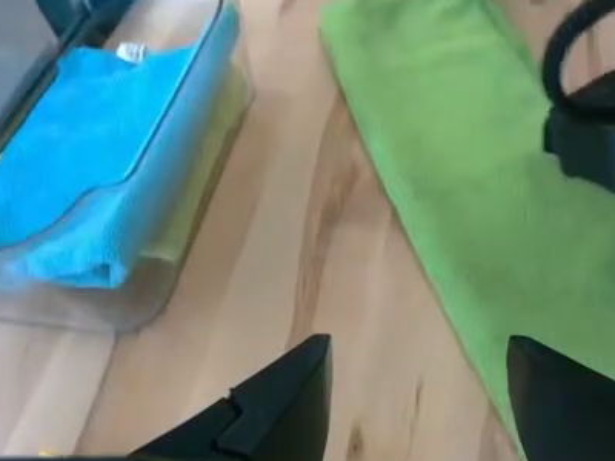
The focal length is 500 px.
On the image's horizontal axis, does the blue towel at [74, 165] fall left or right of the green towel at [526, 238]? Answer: left
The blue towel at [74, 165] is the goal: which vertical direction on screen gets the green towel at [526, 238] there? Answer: up
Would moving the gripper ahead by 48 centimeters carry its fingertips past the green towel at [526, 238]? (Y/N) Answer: Y
